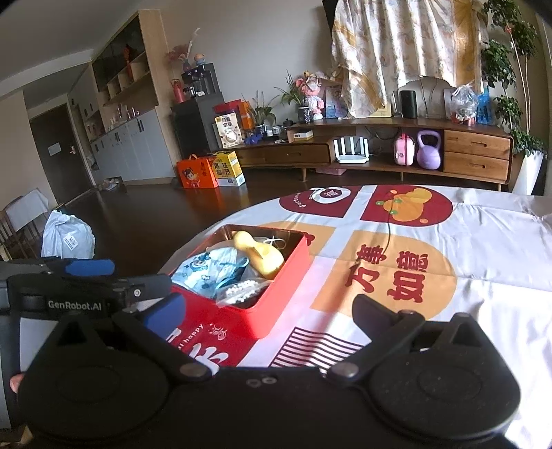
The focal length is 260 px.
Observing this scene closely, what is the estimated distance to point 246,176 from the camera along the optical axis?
248.1 cm

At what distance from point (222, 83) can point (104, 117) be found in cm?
246.2

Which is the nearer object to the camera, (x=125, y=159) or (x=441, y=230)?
(x=441, y=230)

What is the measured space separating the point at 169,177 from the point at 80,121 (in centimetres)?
302.6

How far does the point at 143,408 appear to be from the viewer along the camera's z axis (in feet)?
0.129

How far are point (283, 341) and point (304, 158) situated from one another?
180.9cm

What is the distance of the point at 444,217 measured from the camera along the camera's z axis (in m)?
0.475

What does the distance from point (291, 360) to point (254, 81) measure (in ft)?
7.934

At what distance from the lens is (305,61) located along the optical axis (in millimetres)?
1758

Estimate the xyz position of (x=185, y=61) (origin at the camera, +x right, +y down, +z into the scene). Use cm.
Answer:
(-90.4, -185.1, 216.4)

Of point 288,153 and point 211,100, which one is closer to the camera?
point 288,153

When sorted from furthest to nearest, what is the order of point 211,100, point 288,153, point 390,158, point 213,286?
point 211,100
point 288,153
point 390,158
point 213,286

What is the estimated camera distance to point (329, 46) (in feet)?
5.160

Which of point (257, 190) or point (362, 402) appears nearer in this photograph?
point (362, 402)

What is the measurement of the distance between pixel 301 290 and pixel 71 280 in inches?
13.03

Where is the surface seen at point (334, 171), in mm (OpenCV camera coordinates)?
(528, -527, 2031)

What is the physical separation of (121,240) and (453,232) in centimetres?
231.5

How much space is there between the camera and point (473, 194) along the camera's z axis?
1.704 ft

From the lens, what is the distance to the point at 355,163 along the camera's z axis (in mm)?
1822

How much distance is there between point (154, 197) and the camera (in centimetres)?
273.1

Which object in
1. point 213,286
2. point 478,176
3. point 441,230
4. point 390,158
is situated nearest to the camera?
point 213,286

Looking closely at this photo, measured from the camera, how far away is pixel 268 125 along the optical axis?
228.0 centimetres

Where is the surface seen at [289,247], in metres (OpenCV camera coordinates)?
(0.035, 0.021, 0.460)
